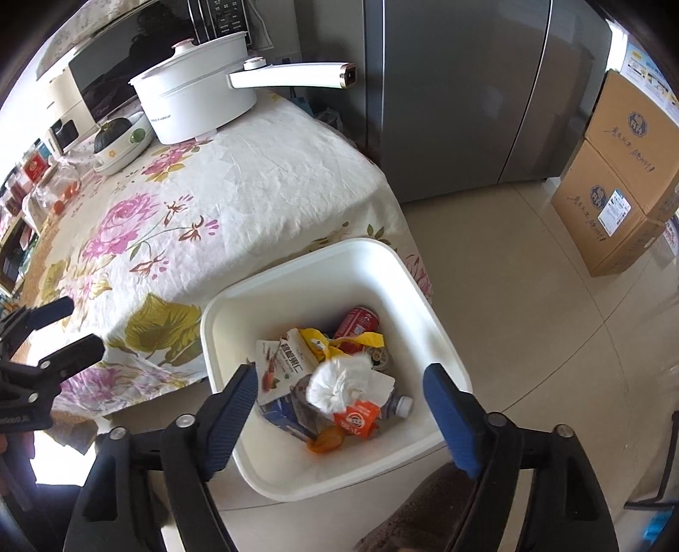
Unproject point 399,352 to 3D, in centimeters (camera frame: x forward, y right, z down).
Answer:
(33.8, 7.8, 7.1)

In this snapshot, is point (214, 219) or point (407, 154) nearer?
point (214, 219)

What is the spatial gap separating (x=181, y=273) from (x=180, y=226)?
0.240 ft

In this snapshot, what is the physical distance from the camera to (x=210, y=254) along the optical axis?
223 millimetres

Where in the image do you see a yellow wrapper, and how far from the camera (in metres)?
(335, 342), 0.349 metres

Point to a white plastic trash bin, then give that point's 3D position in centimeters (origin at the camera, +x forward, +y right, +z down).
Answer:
(297,463), at (27.0, -5.3, 20.0)

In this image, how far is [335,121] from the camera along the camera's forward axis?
0.540 meters

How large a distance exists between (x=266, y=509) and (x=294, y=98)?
1.168 m

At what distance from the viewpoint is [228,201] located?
258 millimetres

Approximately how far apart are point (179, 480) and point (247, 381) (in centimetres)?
5.5

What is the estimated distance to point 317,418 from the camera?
15.55 inches

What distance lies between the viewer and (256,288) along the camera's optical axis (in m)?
0.270

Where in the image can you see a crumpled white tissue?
(340, 384)

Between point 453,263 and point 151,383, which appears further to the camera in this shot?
point 453,263

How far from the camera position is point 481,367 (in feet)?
1.494

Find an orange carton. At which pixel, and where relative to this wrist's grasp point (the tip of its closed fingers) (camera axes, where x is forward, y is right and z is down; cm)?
[357, 418], offset (18.2, 1.9, 11.8)

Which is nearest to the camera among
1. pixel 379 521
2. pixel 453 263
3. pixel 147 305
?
pixel 147 305

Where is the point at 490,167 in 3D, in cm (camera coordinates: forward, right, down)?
(54.5, 39.5, -34.8)

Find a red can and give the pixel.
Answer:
[359,321]

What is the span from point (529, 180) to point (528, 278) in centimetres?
46.3

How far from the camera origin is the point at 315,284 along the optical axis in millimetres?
309

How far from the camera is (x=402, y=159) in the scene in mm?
460

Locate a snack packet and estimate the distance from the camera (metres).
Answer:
[282, 370], 0.314 metres
